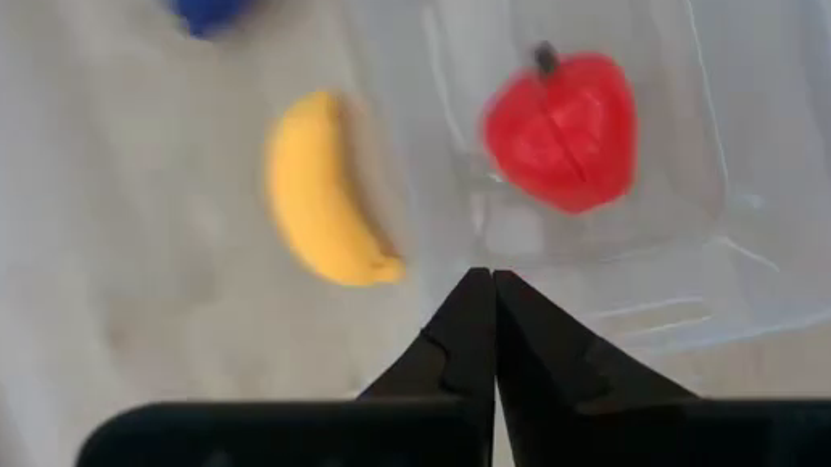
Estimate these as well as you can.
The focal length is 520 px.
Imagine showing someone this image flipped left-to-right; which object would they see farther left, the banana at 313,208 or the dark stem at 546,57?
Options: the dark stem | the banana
the dark stem

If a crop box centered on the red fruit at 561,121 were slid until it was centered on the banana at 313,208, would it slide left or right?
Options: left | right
left

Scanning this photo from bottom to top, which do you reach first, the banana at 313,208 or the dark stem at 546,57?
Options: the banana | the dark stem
the banana

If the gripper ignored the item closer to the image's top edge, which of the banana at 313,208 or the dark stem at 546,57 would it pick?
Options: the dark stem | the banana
the banana

